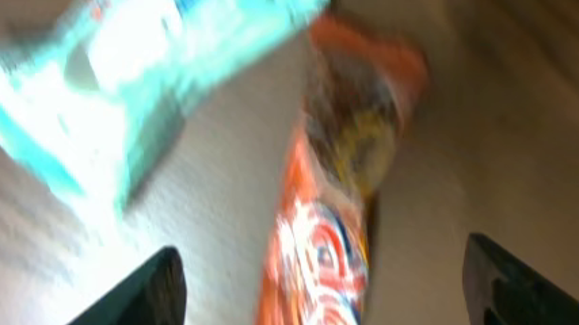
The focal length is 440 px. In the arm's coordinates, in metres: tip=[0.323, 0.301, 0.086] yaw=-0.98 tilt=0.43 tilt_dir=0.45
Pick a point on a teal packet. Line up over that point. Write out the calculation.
Teal packet: pixel (83, 95)
Where the gripper would land: (301, 212)
Error right in the picture ~ -0.077 m
Error up in the picture ~ 0.043 m
Picture right, in the arm's axes = (cos(yaw), sin(yaw)) = (cos(-0.98), sin(-0.98)) = (0.557, -0.830)
Picture up, in the arm's axes = (-sin(yaw), cos(yaw)) = (0.830, 0.557)
Move = error right * picture right + error up * picture up = -0.077 * (0.557, -0.830) + 0.043 * (0.830, 0.557) = (-0.007, 0.088) m
New position = tip + move = (0.323, 0.301) + (-0.007, 0.088) = (0.316, 0.389) m
Length of the move = sqrt((-0.007)**2 + 0.088**2) = 0.088 m
Lined up to begin with (within 0.02 m)? 0.088 >= 0.02, so no
